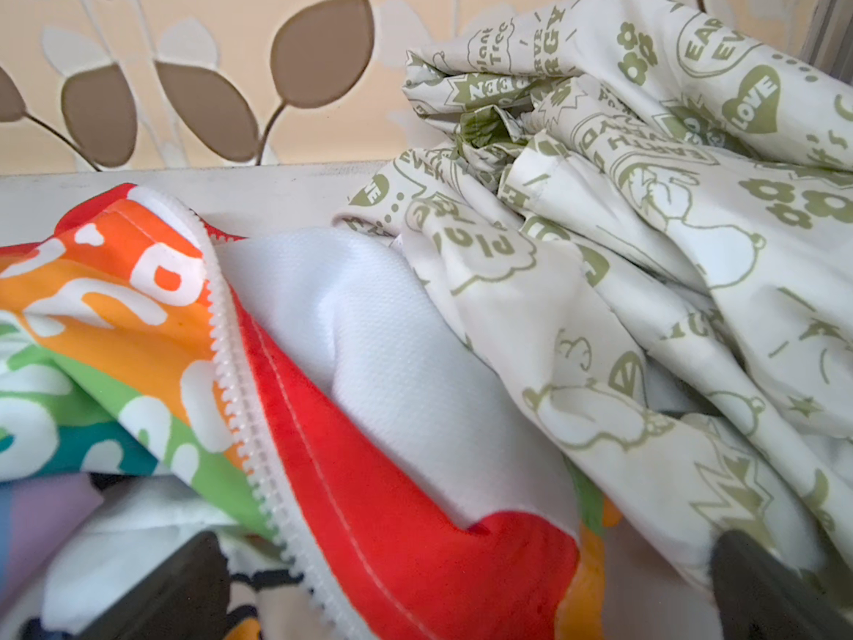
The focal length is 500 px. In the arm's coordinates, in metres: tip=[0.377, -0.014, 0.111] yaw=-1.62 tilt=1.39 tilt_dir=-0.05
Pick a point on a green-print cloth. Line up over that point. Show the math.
Green-print cloth: pixel (671, 202)
Going straight down, the gripper lands at: (464, 610)
Gap right in the picture ≈ 0.068 m
Gap up in the picture ≈ 0.095 m
Picture right, in the arm's axes = (cos(yaw), sin(yaw)) = (cos(-1.62), sin(-1.62)) = (-0.049, -0.999)
Picture up, in the arm's axes = (-sin(yaw), cos(yaw)) = (0.999, -0.049)
Move = gap right * picture right + gap up * picture up = 0.068 * (-0.049, -0.999) + 0.095 * (0.999, -0.049) = (0.092, -0.073) m
New position = tip + move = (0.377, -0.014) + (0.092, -0.073) = (0.469, -0.087) m
Length of the move = sqrt(0.092^2 + (-0.073)^2) = 0.117 m
Lined up before the move (within 0.02 m)? 0.117 >= 0.02, so no
